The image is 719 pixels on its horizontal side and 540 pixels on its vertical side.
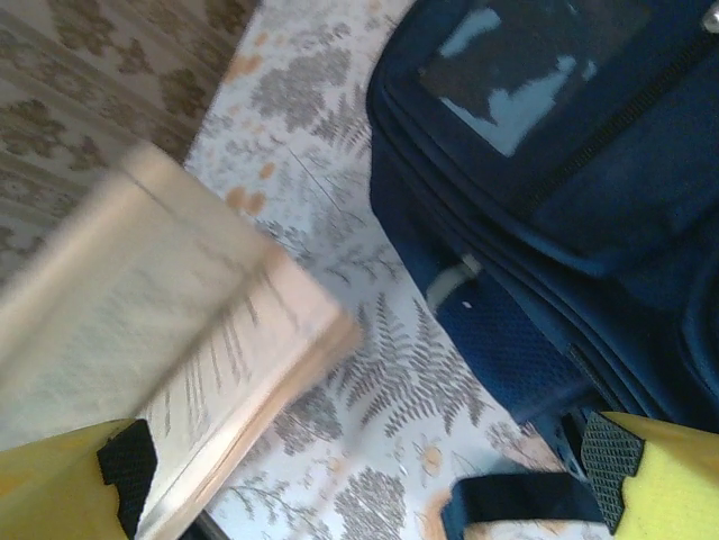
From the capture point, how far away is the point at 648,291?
0.154 metres

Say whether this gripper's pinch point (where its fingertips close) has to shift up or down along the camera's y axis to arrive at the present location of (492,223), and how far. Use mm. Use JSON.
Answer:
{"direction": "up", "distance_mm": 56}

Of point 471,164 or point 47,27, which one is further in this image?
point 47,27

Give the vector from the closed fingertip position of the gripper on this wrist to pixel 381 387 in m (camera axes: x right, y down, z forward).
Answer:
(0.012, 0.050, 0.226)

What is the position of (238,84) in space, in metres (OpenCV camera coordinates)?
(-0.163, -0.243, 0.574)

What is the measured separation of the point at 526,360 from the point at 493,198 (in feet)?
0.252

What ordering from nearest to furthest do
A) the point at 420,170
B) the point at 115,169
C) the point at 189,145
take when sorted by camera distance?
the point at 420,170, the point at 115,169, the point at 189,145

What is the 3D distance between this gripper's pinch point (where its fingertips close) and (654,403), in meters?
0.111

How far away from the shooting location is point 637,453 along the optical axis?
0.252 feet

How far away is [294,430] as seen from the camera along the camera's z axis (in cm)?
35.1

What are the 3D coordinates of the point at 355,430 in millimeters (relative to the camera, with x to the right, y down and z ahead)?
(-5, 117, 320)

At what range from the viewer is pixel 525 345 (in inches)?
8.03

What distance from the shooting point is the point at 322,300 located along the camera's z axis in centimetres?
17.7

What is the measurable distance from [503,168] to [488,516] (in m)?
0.179

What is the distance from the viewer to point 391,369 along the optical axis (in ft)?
1.047

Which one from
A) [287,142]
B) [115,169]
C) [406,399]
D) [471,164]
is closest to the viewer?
[471,164]

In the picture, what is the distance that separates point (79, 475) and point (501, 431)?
0.790ft

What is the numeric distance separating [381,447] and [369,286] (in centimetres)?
12.1

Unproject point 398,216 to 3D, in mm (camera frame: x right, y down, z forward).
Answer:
(21, -32, 266)

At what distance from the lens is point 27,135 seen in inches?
20.12

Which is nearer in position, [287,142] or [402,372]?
[402,372]

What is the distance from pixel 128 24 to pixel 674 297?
66.3 centimetres

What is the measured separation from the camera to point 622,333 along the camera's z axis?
15.4cm

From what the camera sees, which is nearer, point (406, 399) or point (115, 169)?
point (406, 399)

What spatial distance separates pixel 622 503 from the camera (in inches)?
3.22

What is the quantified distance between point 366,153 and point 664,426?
0.349 m

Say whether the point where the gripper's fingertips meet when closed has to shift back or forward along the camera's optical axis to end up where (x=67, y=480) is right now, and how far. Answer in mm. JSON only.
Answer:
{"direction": "back", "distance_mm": 25}
